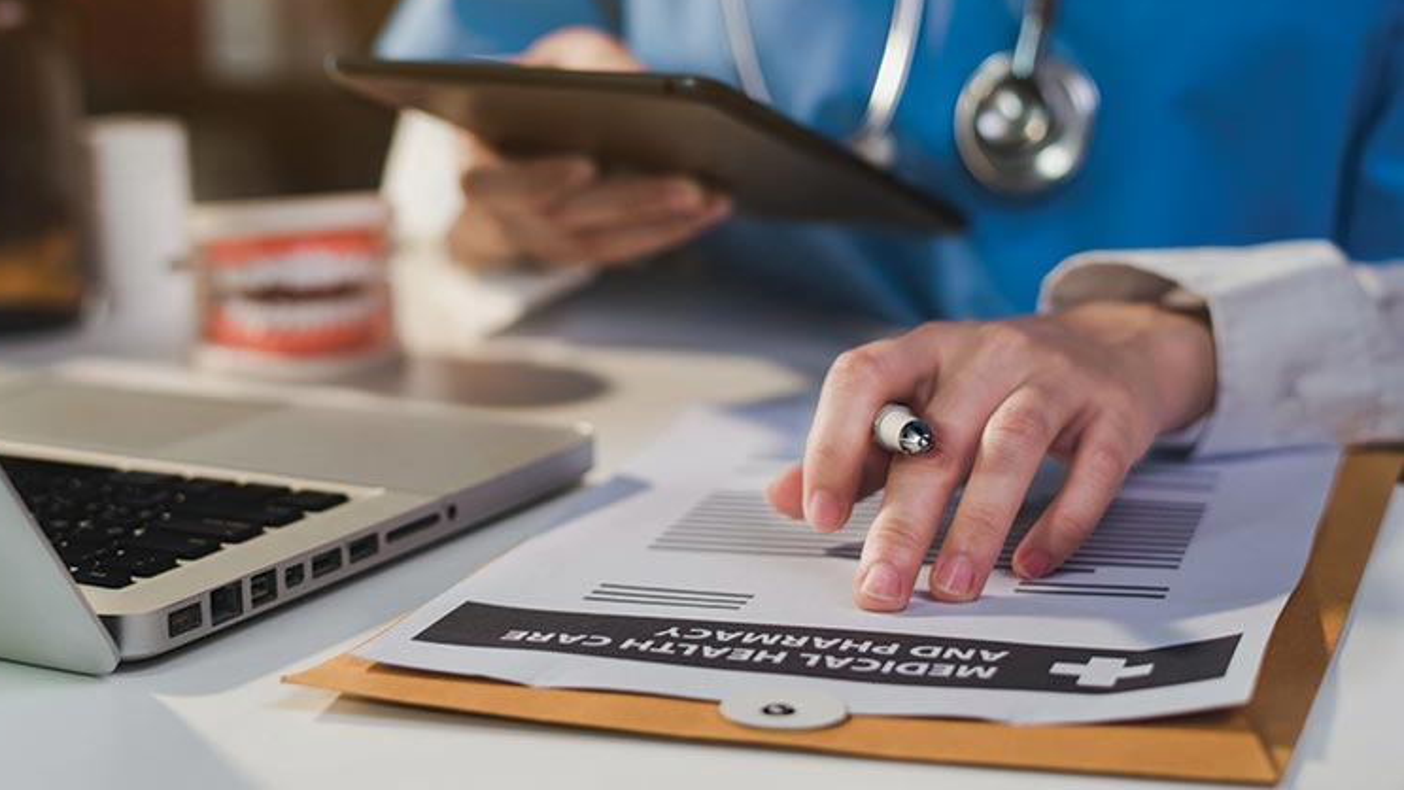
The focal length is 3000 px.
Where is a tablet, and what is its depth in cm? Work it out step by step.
Position in the image: (658, 133)
Endpoints: (335, 59), (964, 218)
Span in pixels = √((964 − 335)² + (218 − 59)²) = 649 px
Physical span ≈ 20.3 cm
Distance from the camera = focal length × physical span ÷ span in pixels = 3000 × 20.3 ÷ 649 = 93.8 cm
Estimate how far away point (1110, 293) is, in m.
0.91
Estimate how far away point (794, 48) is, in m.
1.12
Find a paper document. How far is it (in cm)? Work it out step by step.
Position in the image: (800, 624)
Endpoints: (361, 654), (1291, 586)
Span in pixels = √((1291 − 361)² + (654 − 586)²) = 932 px
Physical span ≈ 22.5 cm
Distance from the camera = focal length × physical span ÷ span in pixels = 3000 × 22.5 ÷ 932 = 72.4 cm
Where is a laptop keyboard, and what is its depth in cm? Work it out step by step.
Position in the image: (146, 516)
Endpoints: (29, 509), (339, 505)
Span in pixels = √((339 − 29)² + (509 − 505)²) = 310 px
Physical span ≈ 8.0 cm
Distance from the camera = focal length × physical span ÷ span in pixels = 3000 × 8.0 ÷ 310 = 77.4 cm
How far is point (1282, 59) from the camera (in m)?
1.02
